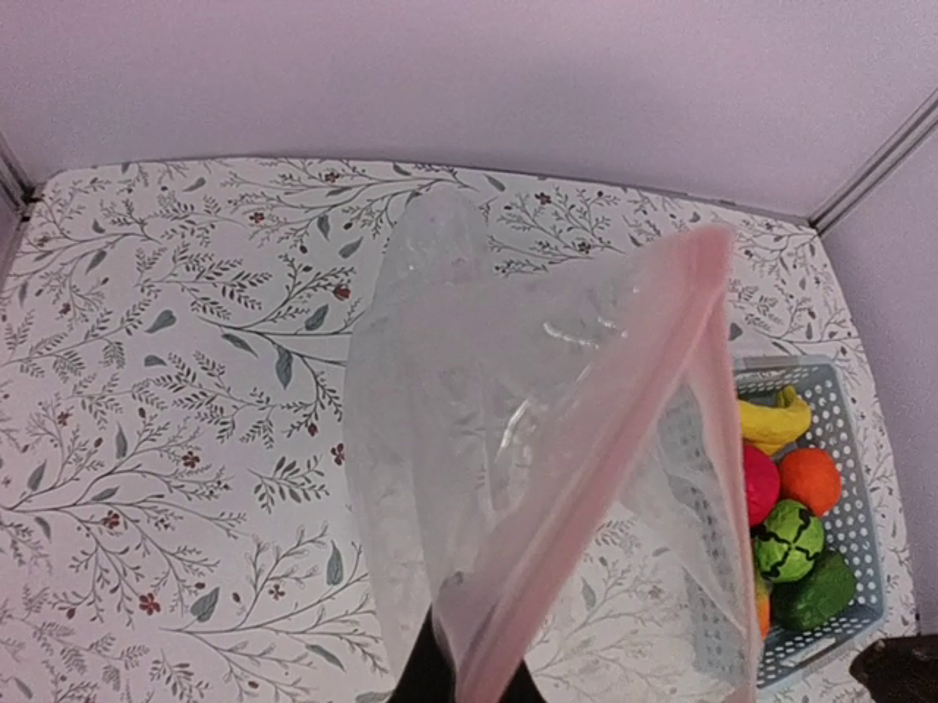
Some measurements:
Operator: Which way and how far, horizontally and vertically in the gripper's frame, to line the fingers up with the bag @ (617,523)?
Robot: right 13.2 centimetres; down 22.5 centimetres
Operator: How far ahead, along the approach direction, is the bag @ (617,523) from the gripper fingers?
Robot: ~23.4 centimetres
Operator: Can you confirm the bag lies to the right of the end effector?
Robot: yep
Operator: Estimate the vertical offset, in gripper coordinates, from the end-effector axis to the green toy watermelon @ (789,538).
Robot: down 21.7 centimetres
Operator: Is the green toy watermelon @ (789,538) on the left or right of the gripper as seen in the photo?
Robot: right
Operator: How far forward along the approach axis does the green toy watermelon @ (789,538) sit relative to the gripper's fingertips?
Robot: ~18.3 centimetres
